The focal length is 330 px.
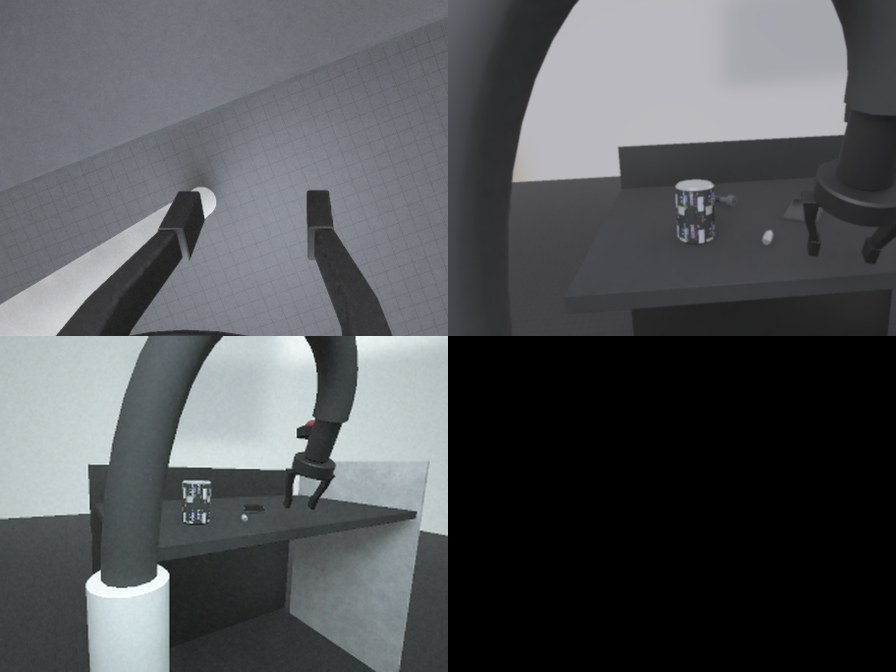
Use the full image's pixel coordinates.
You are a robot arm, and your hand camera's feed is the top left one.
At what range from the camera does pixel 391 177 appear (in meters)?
0.89

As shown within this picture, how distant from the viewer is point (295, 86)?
927 mm

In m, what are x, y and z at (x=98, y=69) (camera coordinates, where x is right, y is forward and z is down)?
(-0.079, 0.242, -0.067)

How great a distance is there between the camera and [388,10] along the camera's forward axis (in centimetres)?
18.3

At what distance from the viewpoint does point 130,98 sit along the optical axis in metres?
0.24

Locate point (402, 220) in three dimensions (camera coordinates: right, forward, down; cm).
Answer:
(52.9, 89.9, 15.8)

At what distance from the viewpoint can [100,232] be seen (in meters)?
1.17

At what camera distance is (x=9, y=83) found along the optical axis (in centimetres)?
26.1

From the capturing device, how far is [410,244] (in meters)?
0.90

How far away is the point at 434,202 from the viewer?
0.86 meters

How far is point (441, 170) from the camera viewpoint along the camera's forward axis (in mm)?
845
